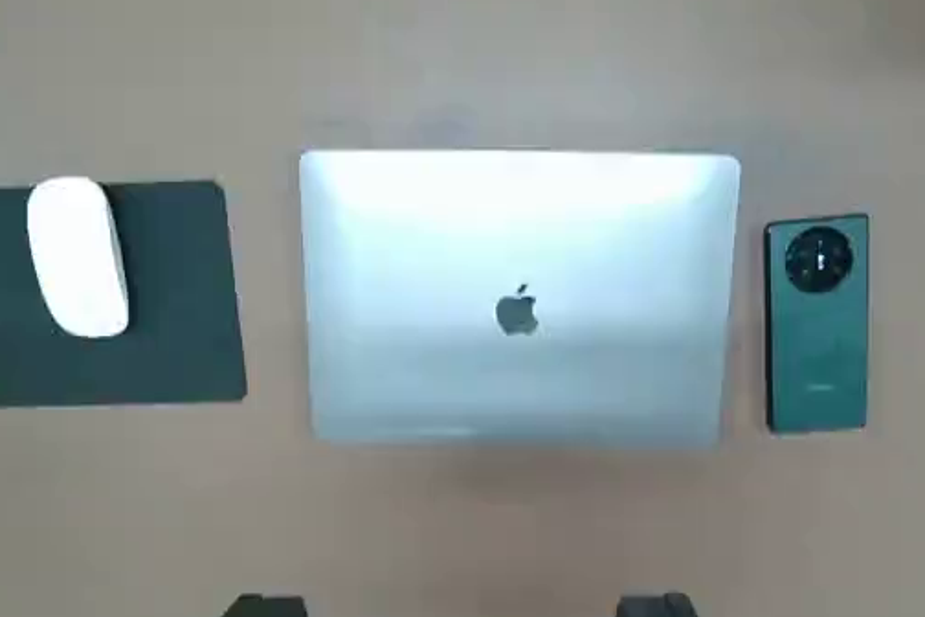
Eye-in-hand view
Operator: Pick the item nearer the photo's right edge: the laptop or the white mouse?
Robot: The laptop.
Operator: The white mouse would fall on which page of a book spread, left or right, if the image is printed as-is?
Robot: Left.
Operator: Which would you need a smaller bag to carry, the white mouse or the laptop?
Robot: The white mouse.
